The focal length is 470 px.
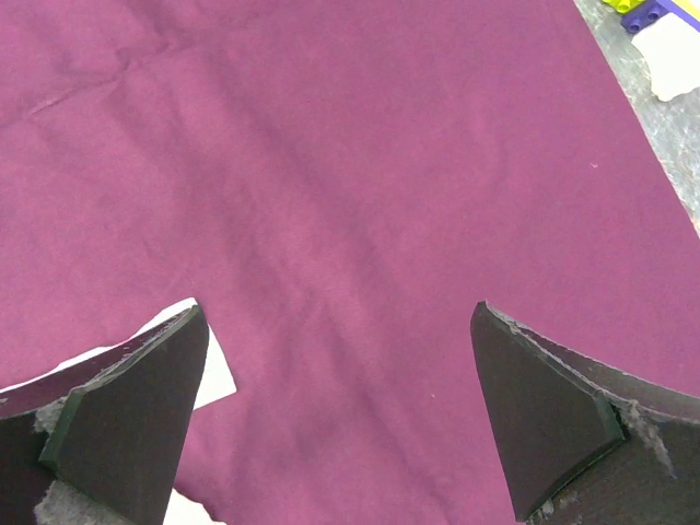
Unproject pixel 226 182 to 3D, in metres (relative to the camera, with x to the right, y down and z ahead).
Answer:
(-0.071, -0.047, 0.274)

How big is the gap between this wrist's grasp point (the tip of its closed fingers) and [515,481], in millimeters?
67

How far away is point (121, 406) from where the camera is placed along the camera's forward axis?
0.091 meters

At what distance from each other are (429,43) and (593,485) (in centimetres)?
31.1

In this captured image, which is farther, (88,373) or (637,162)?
(637,162)

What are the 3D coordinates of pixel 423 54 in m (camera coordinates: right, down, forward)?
(0.050, -0.142, 0.323)

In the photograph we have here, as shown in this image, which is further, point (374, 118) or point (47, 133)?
point (374, 118)

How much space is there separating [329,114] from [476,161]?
108mm

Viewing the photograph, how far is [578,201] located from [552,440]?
0.303 metres

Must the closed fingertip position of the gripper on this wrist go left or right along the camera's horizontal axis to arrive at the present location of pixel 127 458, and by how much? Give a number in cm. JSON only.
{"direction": "left", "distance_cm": 4.1}

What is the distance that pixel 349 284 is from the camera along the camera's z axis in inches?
11.51

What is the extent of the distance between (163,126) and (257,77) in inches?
2.51

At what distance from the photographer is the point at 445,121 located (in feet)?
1.064

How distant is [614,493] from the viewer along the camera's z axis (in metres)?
0.072

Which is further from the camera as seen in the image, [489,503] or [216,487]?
[489,503]

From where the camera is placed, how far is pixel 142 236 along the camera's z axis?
257 millimetres

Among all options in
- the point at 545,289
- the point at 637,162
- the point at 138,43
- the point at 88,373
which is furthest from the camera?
the point at 637,162

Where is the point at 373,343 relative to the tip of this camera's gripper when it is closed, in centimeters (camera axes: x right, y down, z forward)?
(1.8, 3.3, 14.5)

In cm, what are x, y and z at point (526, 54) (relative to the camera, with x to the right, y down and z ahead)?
(13.1, -15.5, 35.1)

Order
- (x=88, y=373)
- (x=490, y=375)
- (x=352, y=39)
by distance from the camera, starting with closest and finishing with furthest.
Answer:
(x=88, y=373), (x=490, y=375), (x=352, y=39)

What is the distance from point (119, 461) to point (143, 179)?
0.662 ft

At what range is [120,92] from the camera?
259 mm

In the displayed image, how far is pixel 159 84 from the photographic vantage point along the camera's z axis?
0.873 feet

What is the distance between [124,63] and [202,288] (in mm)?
133

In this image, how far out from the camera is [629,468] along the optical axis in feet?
0.225

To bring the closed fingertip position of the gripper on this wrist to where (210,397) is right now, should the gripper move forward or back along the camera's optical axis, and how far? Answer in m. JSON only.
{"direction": "forward", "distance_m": 0.111}

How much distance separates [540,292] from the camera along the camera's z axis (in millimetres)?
338
